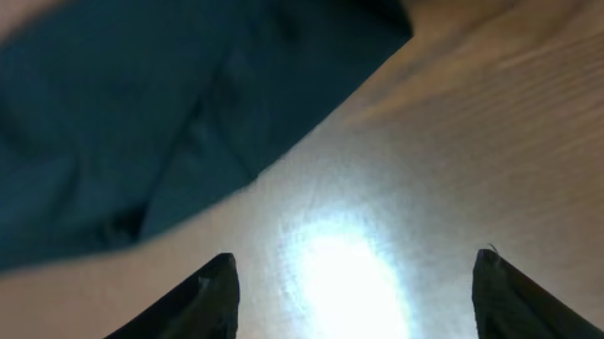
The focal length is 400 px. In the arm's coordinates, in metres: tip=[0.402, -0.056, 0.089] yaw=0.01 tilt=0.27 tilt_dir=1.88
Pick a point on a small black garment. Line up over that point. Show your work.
Small black garment: pixel (152, 91)
Going straight down, the gripper lands at: (370, 173)
Error right in the image ≈ -0.103 m
Error up in the image ≈ 0.040 m
Image right, in the arm's axes = (cos(yaw), sin(yaw)) = (cos(0.01), sin(0.01)) = (1.000, 0.010)
Image up, in the arm's axes = (-sin(yaw), cos(yaw)) = (-0.010, 1.000)
Move = error right × image right + error up × image up = -0.103 × (1.000, 0.010) + 0.040 × (-0.010, 1.000) = (-0.103, 0.039) m
Goal = tip + move = (0.402, -0.056) + (-0.103, 0.039) = (0.299, -0.017) m
Distance to move = √((-0.103)² + 0.039²) = 0.110 m
Lined up before the move (within 0.02 m)? 0.110 ≥ 0.02, so no
